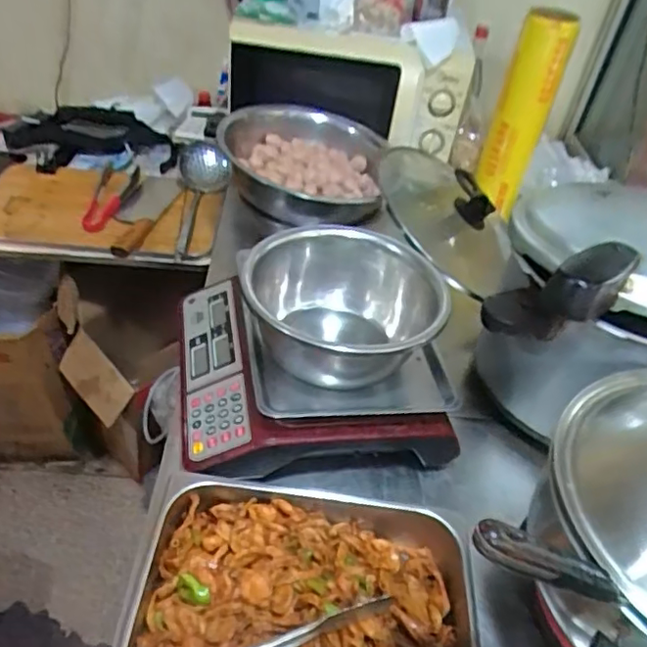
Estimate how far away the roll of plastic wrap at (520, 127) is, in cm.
106.6
